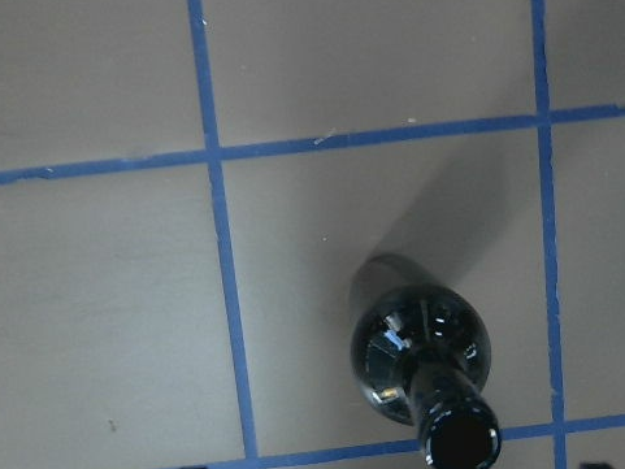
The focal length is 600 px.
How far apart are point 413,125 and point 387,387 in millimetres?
222

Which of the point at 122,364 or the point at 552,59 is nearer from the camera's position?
the point at 552,59

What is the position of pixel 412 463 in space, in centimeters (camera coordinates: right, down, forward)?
(7.9, 18.0, 46.3)

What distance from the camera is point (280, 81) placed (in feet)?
1.43

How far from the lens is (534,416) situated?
456mm

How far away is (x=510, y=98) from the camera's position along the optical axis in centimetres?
43.4

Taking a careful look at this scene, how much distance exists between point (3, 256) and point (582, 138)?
43.5 centimetres

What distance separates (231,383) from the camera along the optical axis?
46.0 cm

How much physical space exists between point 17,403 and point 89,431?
0.06m

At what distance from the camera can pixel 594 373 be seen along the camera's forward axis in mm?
452

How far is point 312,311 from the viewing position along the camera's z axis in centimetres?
45.3

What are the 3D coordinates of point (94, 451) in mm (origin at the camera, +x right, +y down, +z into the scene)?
(-169, 168, 468)

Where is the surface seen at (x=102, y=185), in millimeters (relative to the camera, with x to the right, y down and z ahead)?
(-152, -36, 448)

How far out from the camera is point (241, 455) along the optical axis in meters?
0.47

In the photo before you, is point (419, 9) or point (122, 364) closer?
point (419, 9)

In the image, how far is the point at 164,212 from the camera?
44.8 cm

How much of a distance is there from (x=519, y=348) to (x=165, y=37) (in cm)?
34.7

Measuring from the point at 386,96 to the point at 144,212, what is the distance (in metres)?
0.20

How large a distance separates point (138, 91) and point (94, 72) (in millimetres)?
33

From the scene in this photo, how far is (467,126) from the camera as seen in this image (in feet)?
1.43
